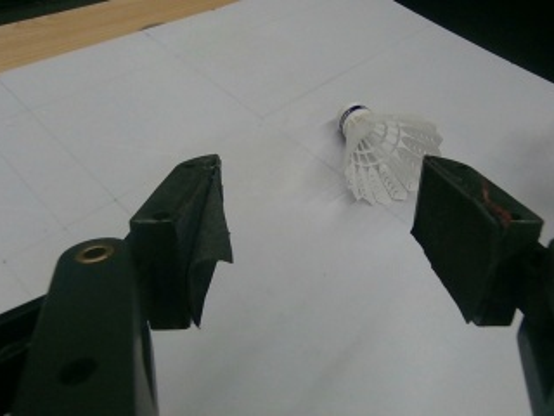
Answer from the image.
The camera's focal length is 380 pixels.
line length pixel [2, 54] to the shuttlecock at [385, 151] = 31.1 centimetres
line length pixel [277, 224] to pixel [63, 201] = 12.3 centimetres
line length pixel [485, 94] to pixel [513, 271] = 32.6 centimetres
